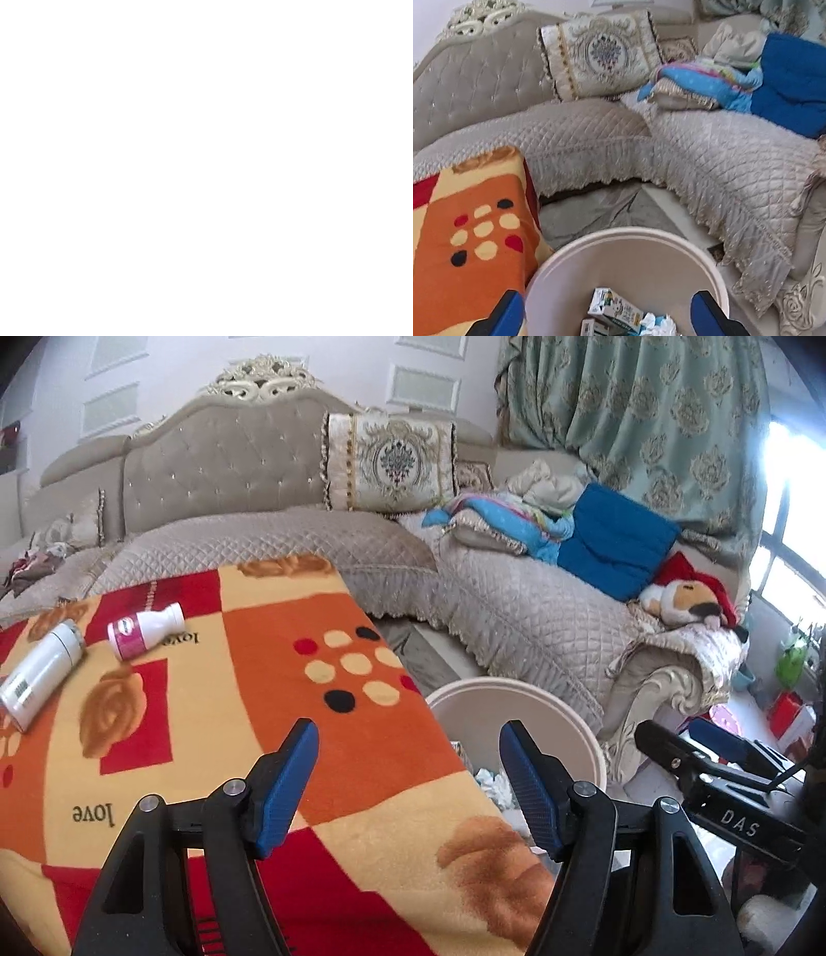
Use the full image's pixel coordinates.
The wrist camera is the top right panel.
Depth to the spot at <652, 138>, please. Give it in inches. -> 47.9
How far is the bin near <558, 278> from where the picture was taken (inches)? -> 14.2
What depth would a depth sensor at the camera report for the spot at <540, 121> (inches)? -> 46.0
Distance of the cartons near <616, 310> from the lens (inches)? -> 15.7
